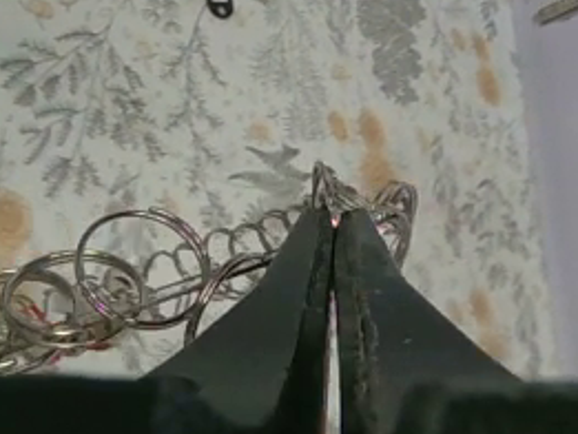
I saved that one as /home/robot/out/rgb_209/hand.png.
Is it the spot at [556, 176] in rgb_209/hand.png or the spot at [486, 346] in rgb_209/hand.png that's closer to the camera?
spot at [486, 346] in rgb_209/hand.png

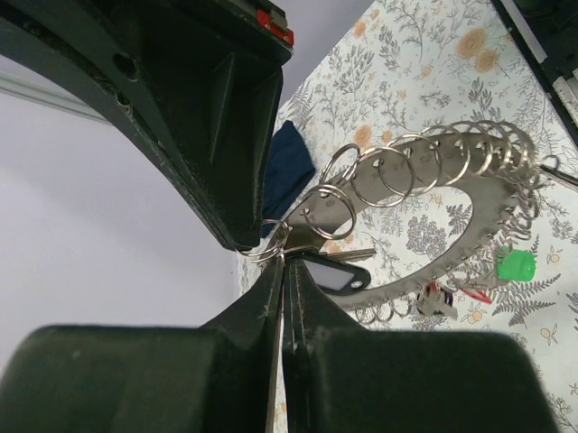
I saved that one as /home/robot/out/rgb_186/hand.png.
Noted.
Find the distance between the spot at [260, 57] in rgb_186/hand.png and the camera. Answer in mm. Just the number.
145

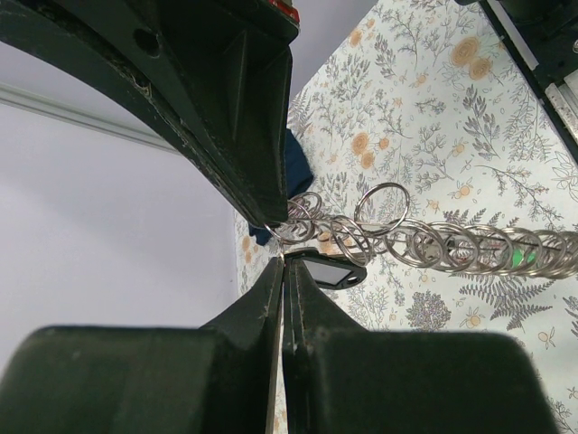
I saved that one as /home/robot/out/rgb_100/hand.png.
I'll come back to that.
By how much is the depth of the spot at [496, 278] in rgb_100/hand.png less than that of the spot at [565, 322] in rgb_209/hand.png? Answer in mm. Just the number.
407

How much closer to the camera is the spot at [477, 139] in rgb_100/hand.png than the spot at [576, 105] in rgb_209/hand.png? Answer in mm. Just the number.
397

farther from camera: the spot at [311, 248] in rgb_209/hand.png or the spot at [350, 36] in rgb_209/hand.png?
spot at [350, 36] in rgb_209/hand.png

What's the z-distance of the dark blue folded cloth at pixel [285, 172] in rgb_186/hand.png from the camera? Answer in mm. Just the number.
726

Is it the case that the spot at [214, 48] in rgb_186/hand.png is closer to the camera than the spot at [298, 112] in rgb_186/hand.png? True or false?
True.

